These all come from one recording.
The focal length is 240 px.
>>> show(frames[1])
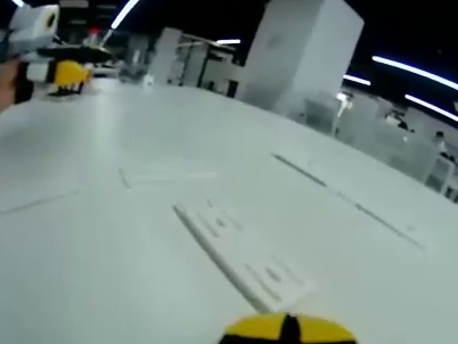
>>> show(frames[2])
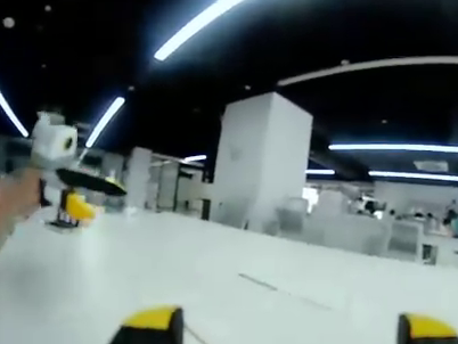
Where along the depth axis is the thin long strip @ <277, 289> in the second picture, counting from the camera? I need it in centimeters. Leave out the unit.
40.5
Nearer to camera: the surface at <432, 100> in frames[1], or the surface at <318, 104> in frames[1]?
surface at <318, 104> in frames[1]
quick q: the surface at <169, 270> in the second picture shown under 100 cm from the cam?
Yep.
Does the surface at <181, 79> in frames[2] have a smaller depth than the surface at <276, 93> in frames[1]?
Nope.
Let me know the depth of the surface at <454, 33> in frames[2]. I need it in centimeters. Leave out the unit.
127.5
